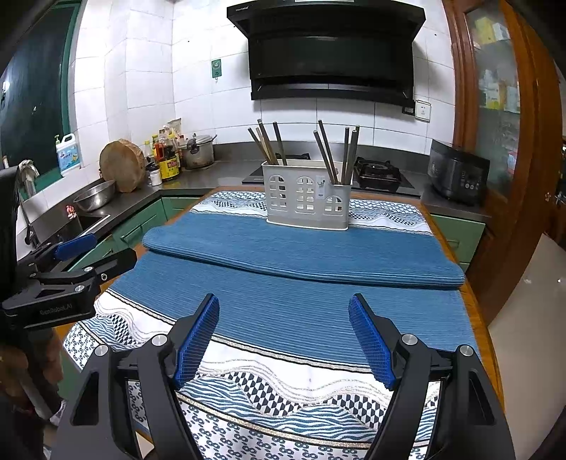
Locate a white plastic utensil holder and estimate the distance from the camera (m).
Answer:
(308, 198), 0.456 m

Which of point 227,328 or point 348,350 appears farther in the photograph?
point 227,328

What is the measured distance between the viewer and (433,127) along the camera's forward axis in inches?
35.52

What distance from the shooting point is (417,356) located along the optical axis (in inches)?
2.46

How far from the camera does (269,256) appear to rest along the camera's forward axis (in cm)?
40.7

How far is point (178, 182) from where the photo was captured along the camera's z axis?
100.2 centimetres

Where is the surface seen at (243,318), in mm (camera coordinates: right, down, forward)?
(-56, 112, 297)

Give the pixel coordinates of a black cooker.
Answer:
(458, 172)

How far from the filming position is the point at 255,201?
63.5cm

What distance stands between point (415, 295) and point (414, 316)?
0.047 metres

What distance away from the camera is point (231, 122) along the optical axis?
47.02 inches

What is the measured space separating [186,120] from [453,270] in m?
1.616

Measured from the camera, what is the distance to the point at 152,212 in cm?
92.4

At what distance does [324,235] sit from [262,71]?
3.360 feet

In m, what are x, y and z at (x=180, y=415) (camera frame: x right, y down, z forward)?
(-0.031, 0.054, 0.046)

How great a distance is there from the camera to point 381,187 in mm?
796

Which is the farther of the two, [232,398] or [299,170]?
[299,170]

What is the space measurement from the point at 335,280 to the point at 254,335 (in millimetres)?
159

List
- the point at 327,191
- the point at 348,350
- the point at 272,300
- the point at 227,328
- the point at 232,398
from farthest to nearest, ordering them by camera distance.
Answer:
1. the point at 327,191
2. the point at 272,300
3. the point at 227,328
4. the point at 348,350
5. the point at 232,398

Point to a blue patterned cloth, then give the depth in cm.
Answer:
(290,311), 30.5 cm
